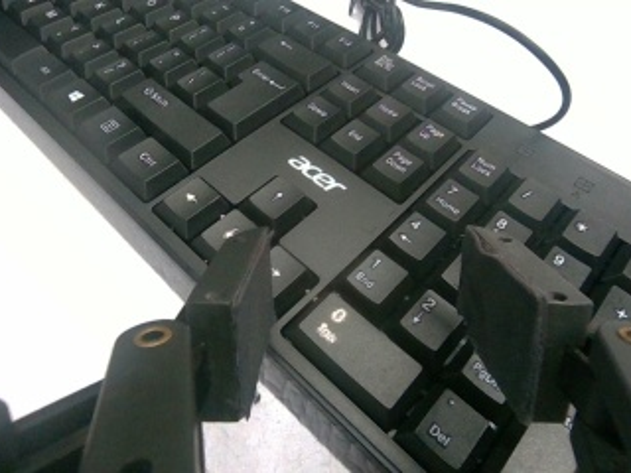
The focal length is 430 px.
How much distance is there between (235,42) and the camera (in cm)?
18.7

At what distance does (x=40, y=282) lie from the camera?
0.140 meters

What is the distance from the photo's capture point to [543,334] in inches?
2.63

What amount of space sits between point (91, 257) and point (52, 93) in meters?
0.069

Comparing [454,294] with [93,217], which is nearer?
[454,294]

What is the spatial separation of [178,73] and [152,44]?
0.98 inches

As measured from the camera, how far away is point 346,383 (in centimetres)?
10.6

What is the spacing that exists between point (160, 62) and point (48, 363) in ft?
0.391

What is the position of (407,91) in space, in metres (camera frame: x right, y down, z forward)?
(0.036, -0.056, 0.165)

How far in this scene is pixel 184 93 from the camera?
16.6 centimetres

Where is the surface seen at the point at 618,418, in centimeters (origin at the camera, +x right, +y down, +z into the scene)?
(3.9, 2.4, 5.4)

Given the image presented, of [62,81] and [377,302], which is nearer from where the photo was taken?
[377,302]

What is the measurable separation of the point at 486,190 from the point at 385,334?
0.194 ft

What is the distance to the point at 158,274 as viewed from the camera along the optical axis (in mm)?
142

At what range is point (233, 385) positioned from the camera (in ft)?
0.235

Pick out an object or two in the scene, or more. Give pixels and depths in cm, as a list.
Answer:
- keyboard (316, 172): 14.7 cm

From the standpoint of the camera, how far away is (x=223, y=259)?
0.275ft

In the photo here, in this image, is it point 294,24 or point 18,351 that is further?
point 294,24
